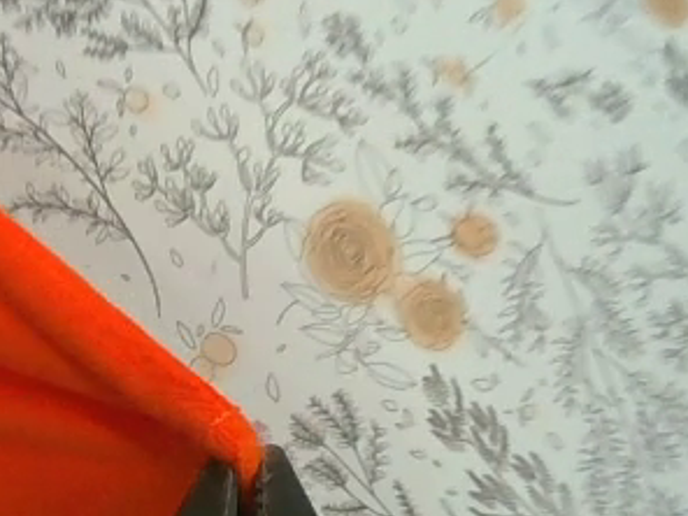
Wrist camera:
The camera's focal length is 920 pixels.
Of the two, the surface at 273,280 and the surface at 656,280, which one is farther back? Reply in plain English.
Of the surface at 273,280 and the surface at 656,280, the one farther from the camera is the surface at 656,280.
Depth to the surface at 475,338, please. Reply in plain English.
Along the camera's viewing axis, the surface at 475,338 is 14.5 inches out.
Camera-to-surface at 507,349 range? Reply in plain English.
The surface at 507,349 has a depth from the camera of 14.7 inches.
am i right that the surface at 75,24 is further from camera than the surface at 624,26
no
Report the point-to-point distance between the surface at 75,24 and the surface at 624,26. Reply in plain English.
A straight line from the surface at 75,24 to the surface at 624,26 would be 9.8 inches long.
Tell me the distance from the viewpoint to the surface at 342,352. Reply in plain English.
The camera sees the surface at 342,352 at a depth of 13.4 inches.
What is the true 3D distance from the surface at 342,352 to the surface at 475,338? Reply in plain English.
The surface at 342,352 and the surface at 475,338 sit about 2.3 inches from each other.
